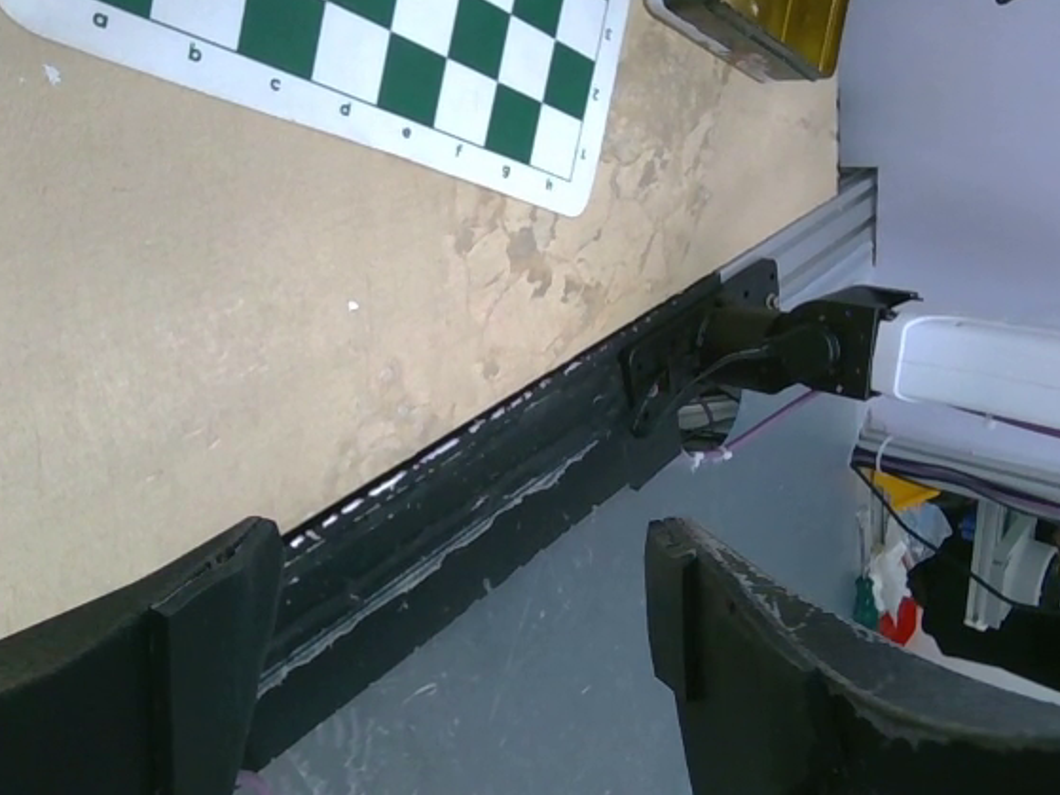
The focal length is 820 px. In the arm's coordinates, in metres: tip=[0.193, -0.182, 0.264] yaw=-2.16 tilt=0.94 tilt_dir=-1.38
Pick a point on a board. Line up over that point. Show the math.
Board: pixel (423, 42)
Where the gripper would land: (55, 353)
Offset right in the picture ≈ 0.184 m
Offset up in the picture ≈ 0.140 m
Picture right, in the arm's axes = (cos(yaw), sin(yaw)) = (cos(-2.16), sin(-2.16)) = (-0.556, -0.831)
Picture up, in the arm's axes = (-sin(yaw), cos(yaw)) = (0.831, -0.556)
Move = offset right * picture right + offset up * picture up = 0.184 * (-0.556, -0.831) + 0.140 * (0.831, -0.556) = (0.014, -0.231) m
Target = tip + move = (0.193, -0.182) + (0.014, -0.231) = (0.207, -0.413) m
Distance to move = sqrt(0.014^2 + (-0.231)^2) = 0.231 m
Lined up before moving (within 0.02 m)? 0.231 >= 0.02, so no
